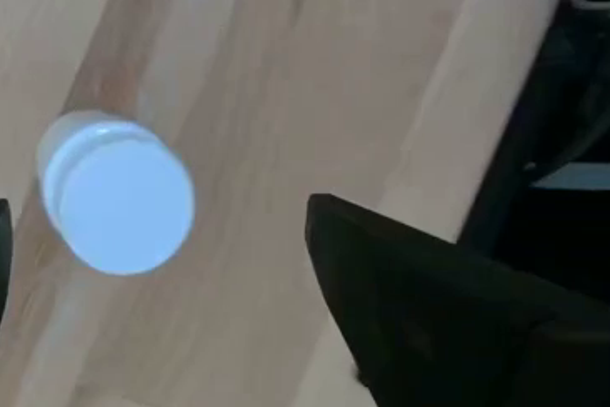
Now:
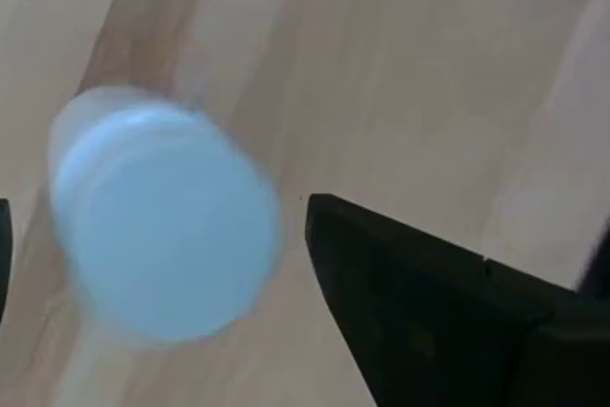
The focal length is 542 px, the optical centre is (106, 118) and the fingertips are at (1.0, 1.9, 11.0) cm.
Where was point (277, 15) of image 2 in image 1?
[212, 61]
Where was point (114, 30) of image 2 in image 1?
[89, 70]
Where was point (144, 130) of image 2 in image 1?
[108, 135]
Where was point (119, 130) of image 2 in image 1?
[90, 139]
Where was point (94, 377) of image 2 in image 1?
[70, 334]
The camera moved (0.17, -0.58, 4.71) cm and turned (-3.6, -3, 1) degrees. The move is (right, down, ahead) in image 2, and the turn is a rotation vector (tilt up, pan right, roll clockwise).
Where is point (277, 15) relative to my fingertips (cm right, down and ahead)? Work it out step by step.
Same point in image 1: (212, 61)
Lens distortion: small
Corrected for the turn = (212, 61) rotated by (3.6, 3, -1) degrees = (242, 23)
Parallax in x = 242 - 277 = -35 px
Pixels from centre = 242 - 106 = 136 px
Depth = (focal length × move right - pixels from centre × move ahead) / parallax = (542 × 0.17 - 136 × 4.71) / (-35) = (92.14 - 640.56) / (-35) = -548.42 / (-35) = 15.7 cm
Right of the camera = (x - centre x) × depth / focal length = (277 - 106) × 15.7 / 542 = 5.0 cm
Down from the camera = (y - centre y) × depth / focal length = (15 - 118) × 15.7 / 542 = -3.0 cm
From the fingertips = (right, down, depth) - fingertips = (5.0, -3.0, 15.7) - (1.0, 1.9, 11.0) = (4.0, -4.9, 4.7) cm
Is that point where the fingertips would close? no
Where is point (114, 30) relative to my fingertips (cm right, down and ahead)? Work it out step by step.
Same point in image 1: (89, 70)
Lens distortion: small
Corrected for the turn = (89, 70) rotated by (3.6, 3, -1) degrees = (116, 36)
Parallax in y = 36 - 30 = 6 px, too small to triangulate
Depth by eye ≈ 15.3 cm
Right of the camera = (x - centre x) × depth / focal length = (114 - 106) × 15.3 / 542 = 0.2 cm
Down from the camera = (y - centre y) × depth / focal length = (30 - 118) × 15.3 / 542 = -2.5 cm
From the fingertips = (right, down, depth) - fingertips = (0.2, -2.5, 15.3) - (1.0, 1.9, 11.0) = (-0.8, -4.4, 4.3) cm
Is that point where the fingertips would close? no
